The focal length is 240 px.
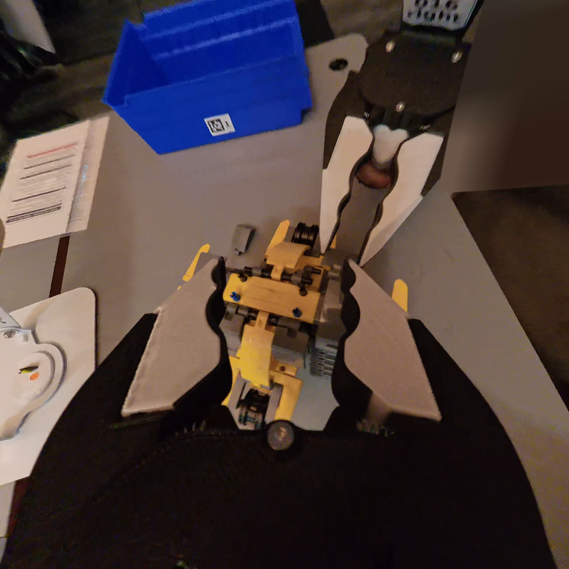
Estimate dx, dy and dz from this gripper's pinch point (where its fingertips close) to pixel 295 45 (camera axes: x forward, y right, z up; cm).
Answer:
(24.9, 1.9, 38.8)

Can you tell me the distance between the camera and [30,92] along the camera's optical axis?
6.672 feet

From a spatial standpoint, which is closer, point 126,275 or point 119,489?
point 119,489

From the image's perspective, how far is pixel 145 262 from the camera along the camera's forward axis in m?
0.361

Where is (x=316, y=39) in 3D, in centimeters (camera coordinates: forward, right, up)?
(72.5, 9.8, 74.4)

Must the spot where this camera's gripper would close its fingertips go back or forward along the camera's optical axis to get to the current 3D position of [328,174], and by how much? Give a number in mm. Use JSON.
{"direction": "forward", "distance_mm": 29}

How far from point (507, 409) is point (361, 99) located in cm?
30.7

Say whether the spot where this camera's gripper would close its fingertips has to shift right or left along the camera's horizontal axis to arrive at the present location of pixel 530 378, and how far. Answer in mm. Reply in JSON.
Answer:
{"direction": "right", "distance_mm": 243}

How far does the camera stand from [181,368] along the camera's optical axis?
0.233 ft

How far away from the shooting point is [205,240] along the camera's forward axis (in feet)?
1.170

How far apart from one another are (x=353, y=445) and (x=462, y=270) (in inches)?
12.04

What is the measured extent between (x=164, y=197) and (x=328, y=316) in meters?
0.370

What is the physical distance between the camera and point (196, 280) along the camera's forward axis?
110 millimetres

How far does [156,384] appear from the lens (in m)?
0.066

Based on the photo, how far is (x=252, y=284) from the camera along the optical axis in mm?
185

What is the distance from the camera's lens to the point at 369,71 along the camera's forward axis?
169mm

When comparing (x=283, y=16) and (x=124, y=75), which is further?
(x=283, y=16)

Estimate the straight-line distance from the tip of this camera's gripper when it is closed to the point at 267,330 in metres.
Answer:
0.054

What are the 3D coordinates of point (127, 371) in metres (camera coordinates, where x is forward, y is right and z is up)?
(0.070, -0.046, -0.026)

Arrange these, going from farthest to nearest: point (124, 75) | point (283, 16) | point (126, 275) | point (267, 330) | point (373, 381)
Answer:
point (283, 16), point (124, 75), point (126, 275), point (267, 330), point (373, 381)

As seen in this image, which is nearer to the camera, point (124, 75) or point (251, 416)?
point (251, 416)

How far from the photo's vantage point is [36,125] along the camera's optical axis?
6.035ft

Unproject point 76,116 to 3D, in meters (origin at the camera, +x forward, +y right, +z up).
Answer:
(1.803, -1.568, 1.266)

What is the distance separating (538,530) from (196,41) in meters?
0.662

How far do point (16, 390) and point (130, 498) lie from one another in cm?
42.8

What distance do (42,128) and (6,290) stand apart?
7.587 feet

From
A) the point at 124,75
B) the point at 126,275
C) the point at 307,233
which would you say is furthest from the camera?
the point at 124,75
